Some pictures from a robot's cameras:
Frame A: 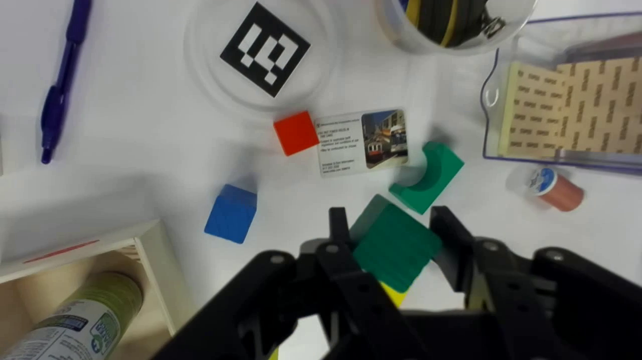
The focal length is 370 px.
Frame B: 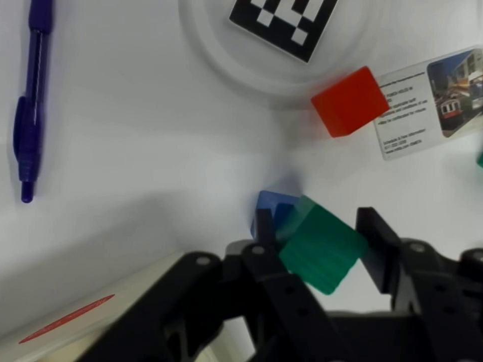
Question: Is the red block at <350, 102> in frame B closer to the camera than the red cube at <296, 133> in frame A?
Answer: yep

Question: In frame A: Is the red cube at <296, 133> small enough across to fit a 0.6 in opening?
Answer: nope

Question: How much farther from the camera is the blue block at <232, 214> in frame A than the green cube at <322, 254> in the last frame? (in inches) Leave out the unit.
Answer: 4.5

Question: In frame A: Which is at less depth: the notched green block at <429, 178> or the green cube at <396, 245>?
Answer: green cube

